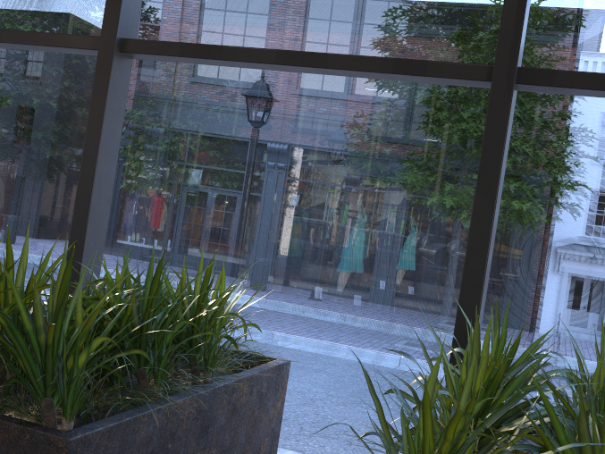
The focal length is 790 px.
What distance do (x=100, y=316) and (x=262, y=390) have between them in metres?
1.12

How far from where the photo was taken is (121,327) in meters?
2.68

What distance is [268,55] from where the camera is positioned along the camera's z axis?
13.0 feet

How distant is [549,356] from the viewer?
3.37 meters

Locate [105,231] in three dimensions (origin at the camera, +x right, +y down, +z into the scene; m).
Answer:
(-1.10, 0.03, 4.36)

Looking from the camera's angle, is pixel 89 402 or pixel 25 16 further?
pixel 25 16

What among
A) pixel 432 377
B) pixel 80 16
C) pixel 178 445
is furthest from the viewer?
pixel 80 16

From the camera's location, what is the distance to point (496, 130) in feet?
11.7

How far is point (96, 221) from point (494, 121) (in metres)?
2.14

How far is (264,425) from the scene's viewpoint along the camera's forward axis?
11.7 ft

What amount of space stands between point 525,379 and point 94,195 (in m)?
2.59

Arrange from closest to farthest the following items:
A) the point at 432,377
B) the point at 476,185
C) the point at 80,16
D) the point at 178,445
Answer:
1. the point at 432,377
2. the point at 178,445
3. the point at 476,185
4. the point at 80,16

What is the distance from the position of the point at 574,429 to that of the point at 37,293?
1671 millimetres

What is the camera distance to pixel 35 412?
2.35 m

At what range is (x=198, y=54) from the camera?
161 inches

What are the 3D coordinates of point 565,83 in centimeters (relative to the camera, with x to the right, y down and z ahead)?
(115, -63, 352)

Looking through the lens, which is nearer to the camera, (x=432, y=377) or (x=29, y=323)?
(x=432, y=377)

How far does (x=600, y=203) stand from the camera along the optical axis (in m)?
3.60

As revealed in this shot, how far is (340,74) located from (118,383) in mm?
1944

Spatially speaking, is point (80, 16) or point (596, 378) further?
point (80, 16)

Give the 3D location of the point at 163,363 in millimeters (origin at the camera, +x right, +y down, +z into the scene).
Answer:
(-472, 464, 2691)

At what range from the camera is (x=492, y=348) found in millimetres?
3129

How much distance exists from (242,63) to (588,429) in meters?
2.65
